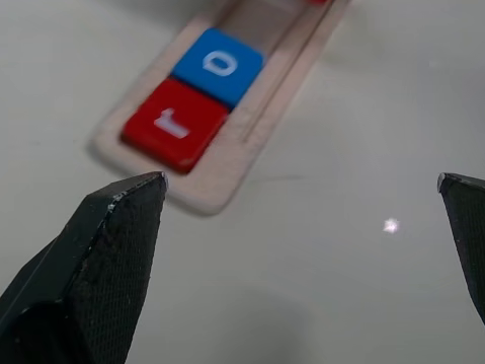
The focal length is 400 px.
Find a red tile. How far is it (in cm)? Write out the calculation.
Location: (173, 126)
Opposite edges: (155, 159), (193, 89)
Size in the image = √((193 − 155)² + (159 − 89)²) = 80 px
Real size ≈ 3.3 cm
Distance = focal length × real size / size in the image = 400 × 3.3 / 80 = 16.5 cm
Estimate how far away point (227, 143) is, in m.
0.16
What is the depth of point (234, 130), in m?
0.17
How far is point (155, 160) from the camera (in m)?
0.15
